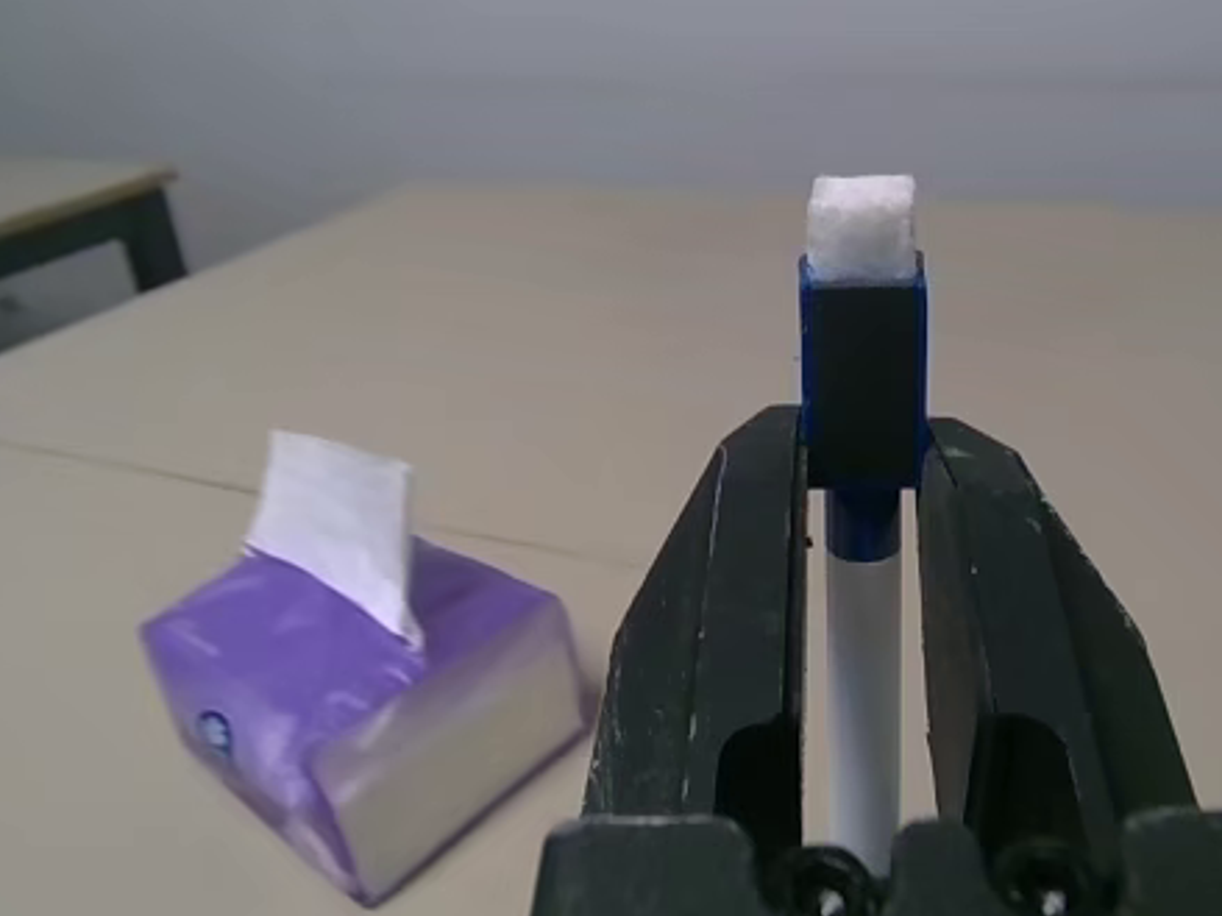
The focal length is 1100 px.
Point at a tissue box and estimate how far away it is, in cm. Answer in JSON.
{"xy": [371, 744], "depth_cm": 32.5}
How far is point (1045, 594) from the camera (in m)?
0.09
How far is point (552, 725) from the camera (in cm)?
37.7
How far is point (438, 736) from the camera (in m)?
0.34
